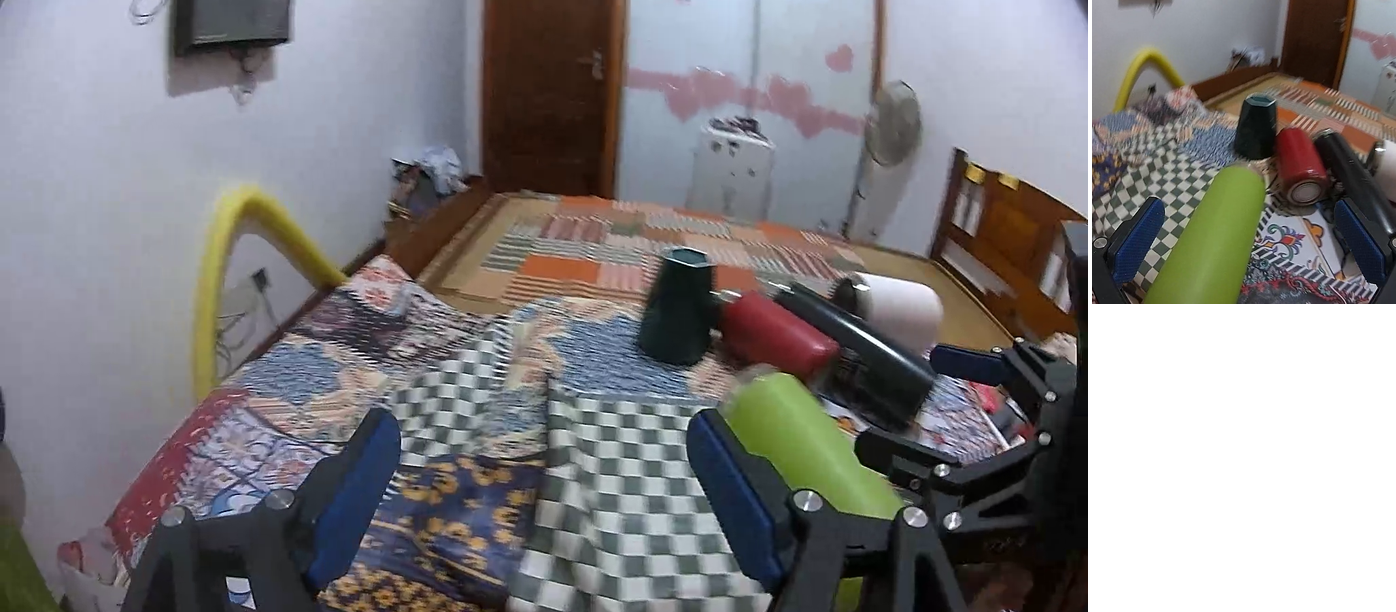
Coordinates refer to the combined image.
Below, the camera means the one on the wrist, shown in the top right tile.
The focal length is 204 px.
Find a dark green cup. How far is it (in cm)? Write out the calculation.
Position in the image: (1256, 131)
Opposite edges: (1237, 125), (1276, 128)
Span in the image = √((1276 − 1237)² + (128 − 125)²) = 39 px
True span ≈ 6.1 cm
Depth = focal length × true span ÷ span in the image = 204 × 6.1 ÷ 39 = 31.9 cm
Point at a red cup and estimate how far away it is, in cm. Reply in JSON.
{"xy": [1300, 169], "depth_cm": 22.3}
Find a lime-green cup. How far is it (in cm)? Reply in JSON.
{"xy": [1211, 241], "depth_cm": 12.7}
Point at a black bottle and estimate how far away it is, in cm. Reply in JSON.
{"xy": [1356, 179], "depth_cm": 20.9}
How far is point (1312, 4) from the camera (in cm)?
211.0
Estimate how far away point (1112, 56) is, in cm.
90.1
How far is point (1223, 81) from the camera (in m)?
0.966
